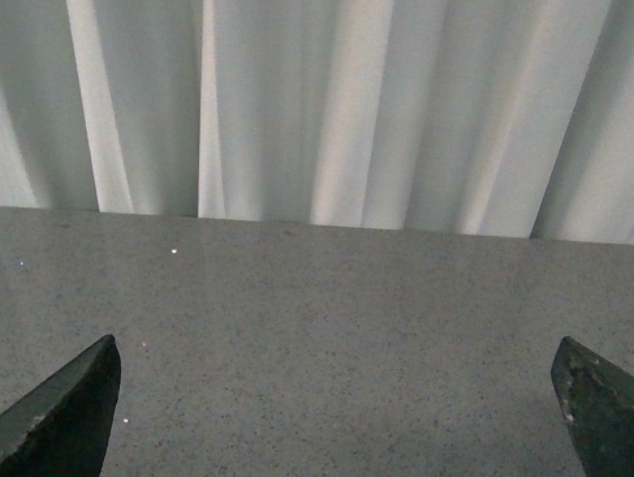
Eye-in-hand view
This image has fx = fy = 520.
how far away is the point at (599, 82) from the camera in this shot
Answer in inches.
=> 23.5in
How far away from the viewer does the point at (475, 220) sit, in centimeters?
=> 69.3cm
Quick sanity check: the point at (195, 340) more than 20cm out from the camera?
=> Yep
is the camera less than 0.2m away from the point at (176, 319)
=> Nope
